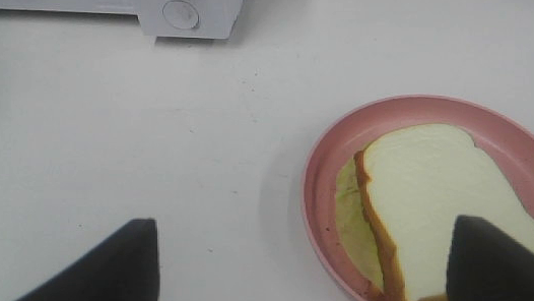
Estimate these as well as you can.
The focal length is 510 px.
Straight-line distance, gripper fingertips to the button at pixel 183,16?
about 435 millimetres
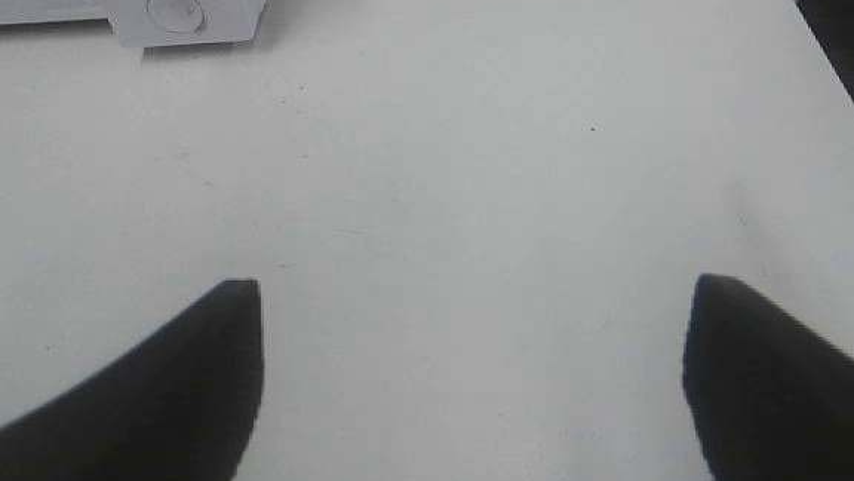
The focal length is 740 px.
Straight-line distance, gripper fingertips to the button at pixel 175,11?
about 443 millimetres
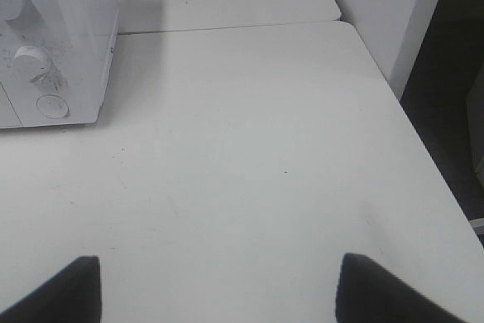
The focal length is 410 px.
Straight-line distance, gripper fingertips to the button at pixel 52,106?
about 443 millimetres
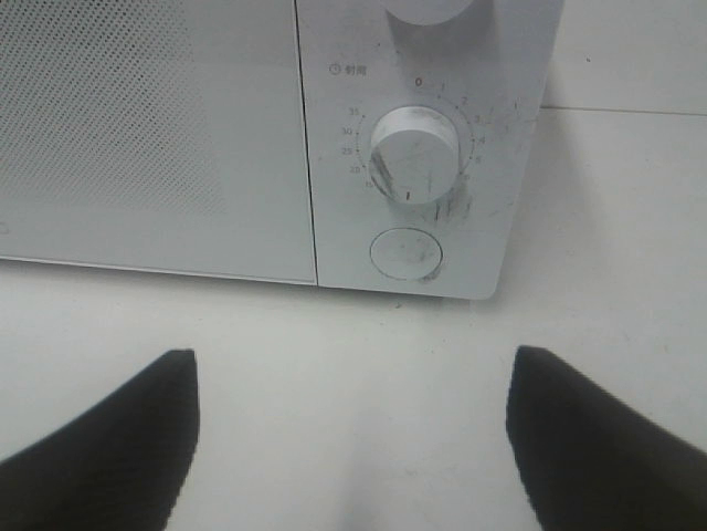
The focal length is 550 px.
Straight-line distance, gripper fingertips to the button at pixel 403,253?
about 156 millimetres
